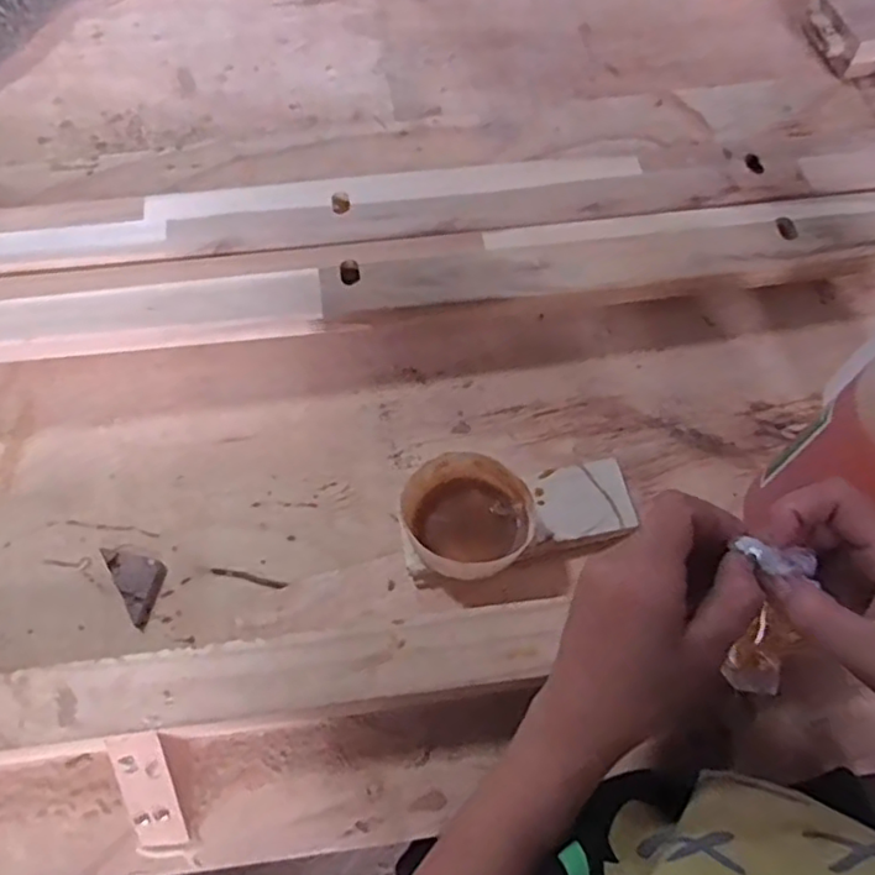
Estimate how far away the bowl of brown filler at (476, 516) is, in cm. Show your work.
Edge pixels: (398, 516), (535, 516)
Physical span ≈ 9.7 cm
Span in pixels = 535 - 398 = 137 px
Focal length ≈ 710 px
Depth = focal length × physical span / span in pixels = 710 × 9.7 / 137 = 50.3 cm
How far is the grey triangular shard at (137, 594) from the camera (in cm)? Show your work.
Edge pixels: (104, 548), (142, 631)
Physical span ≈ 6.5 cm
Span in pixels = √((142 - 104)² + (631 - 548)²) = 91 px
Depth = focal length × physical span / span in pixels = 710 × 6.5 / 91 = 50.7 cm
